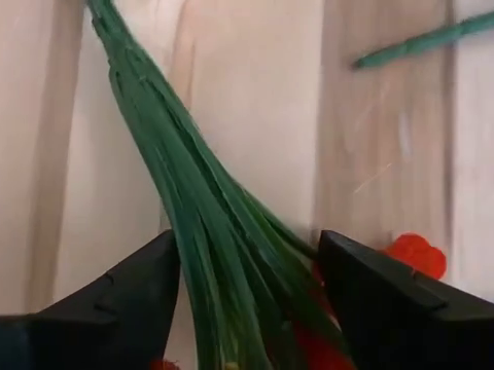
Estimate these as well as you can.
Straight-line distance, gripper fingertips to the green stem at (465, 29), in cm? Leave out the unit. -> 9.6
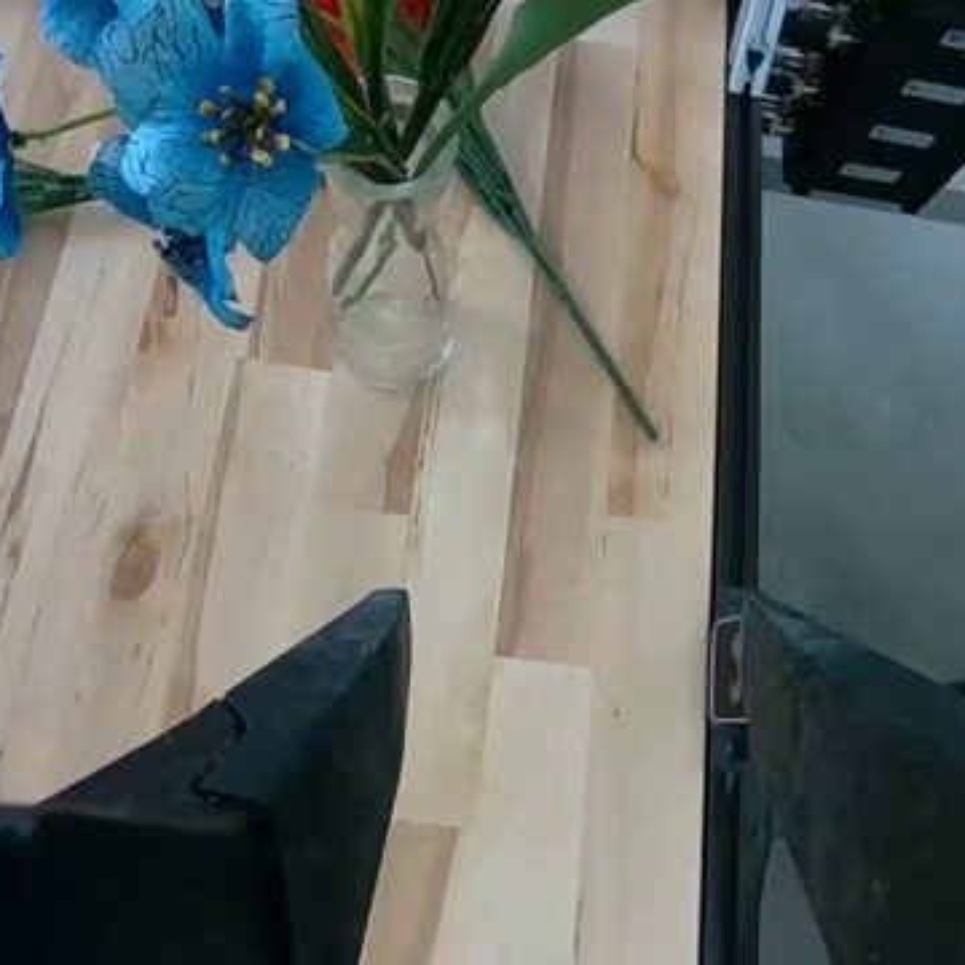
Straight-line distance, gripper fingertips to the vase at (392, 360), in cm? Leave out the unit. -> 31.1
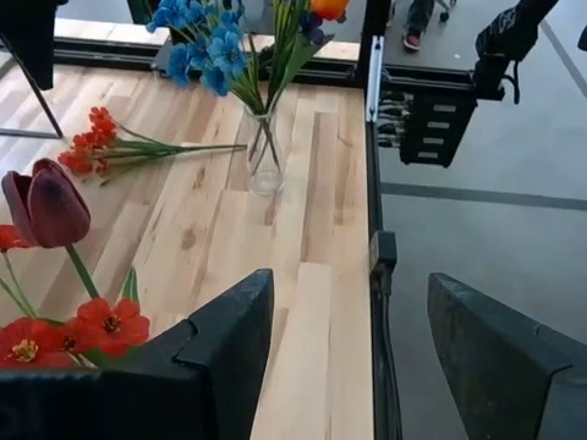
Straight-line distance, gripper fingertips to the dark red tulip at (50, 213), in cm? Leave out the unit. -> 18.0
